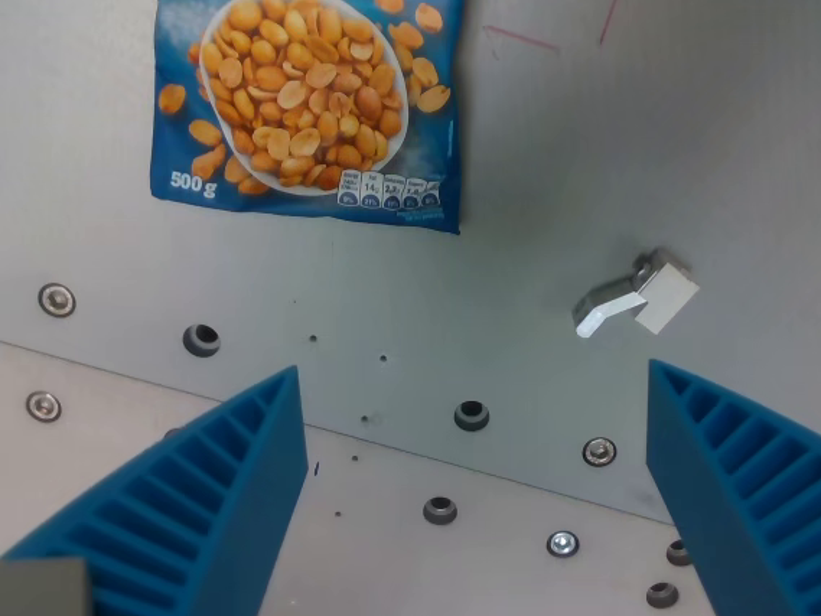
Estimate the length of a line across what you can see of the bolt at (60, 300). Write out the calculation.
Physical span ≈ 1.8 cm
Opposite edges: (38, 300), (75, 300)
Span in pixels = 75 − 38 = 37 px
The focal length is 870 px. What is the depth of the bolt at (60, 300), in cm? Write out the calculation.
Depth = focal length × physical span / span in pixels = 870 × 1.8 / 37 = 42.3 cm
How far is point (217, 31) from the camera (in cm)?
34.8
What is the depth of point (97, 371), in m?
0.43
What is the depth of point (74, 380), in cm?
43.5
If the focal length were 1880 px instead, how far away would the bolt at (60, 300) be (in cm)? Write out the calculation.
Depth = focal length × physical span / span in pixels = 1880 × 1.8 / 37 = 91.5 cm
